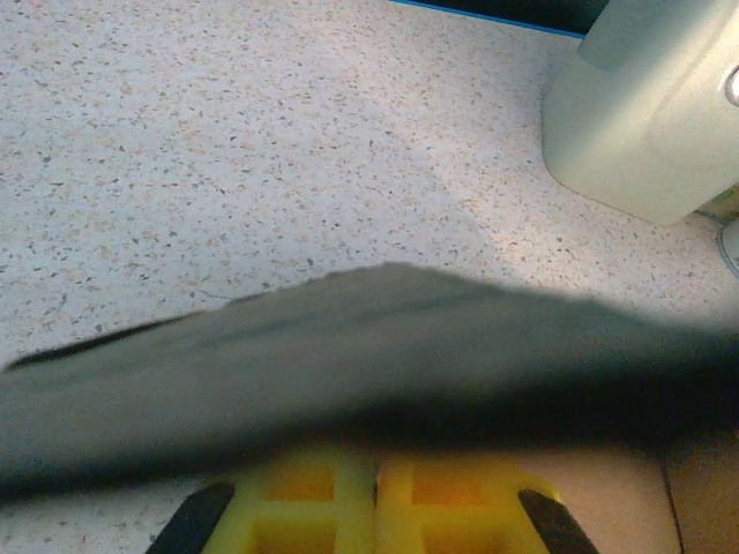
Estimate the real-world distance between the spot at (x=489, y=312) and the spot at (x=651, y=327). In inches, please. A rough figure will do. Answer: 5 inches
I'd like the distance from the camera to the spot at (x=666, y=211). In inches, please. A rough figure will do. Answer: 13 inches
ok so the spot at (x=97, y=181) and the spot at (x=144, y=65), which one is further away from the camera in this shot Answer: the spot at (x=144, y=65)
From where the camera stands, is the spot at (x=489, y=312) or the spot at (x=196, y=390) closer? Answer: the spot at (x=196, y=390)
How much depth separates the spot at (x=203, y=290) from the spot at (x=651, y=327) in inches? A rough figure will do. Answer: 3 inches
